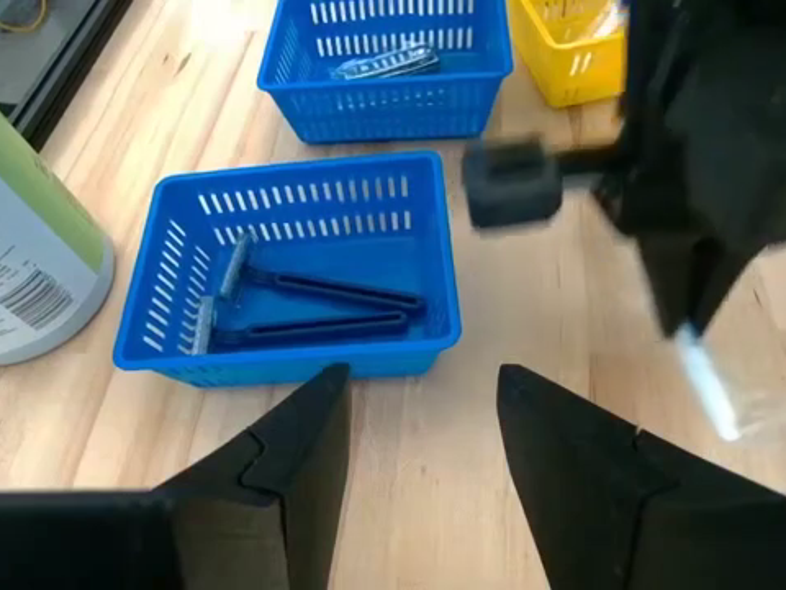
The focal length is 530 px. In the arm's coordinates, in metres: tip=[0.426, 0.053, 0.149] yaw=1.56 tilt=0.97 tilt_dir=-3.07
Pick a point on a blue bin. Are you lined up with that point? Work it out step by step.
Blue bin: pixel (413, 107)
Spot straight below the gripper: (443, 543)
Error right in the image ≈ -0.002 m
Error up in the image ≈ 0.238 m
Image right, in the arm's axes = (cos(yaw), sin(yaw)) = (cos(1.56), sin(1.56)) = (0.011, 1.000)
Image up, in the arm's axes = (-sin(yaw), cos(yaw)) = (-1.000, 0.011)
Move = error right × image right + error up × image up = -0.002 × (0.011, 1.000) + 0.238 × (-1.000, 0.011) = (-0.238, 0.001) m
Goal = tip + move = (0.426, 0.053) + (-0.238, 0.001) = (0.188, 0.054) m
Distance to move = √((-0.238)² + 0.001²) = 0.238 m
Lined up (within 0.02 m)? 0.238 ≥ 0.02, so no
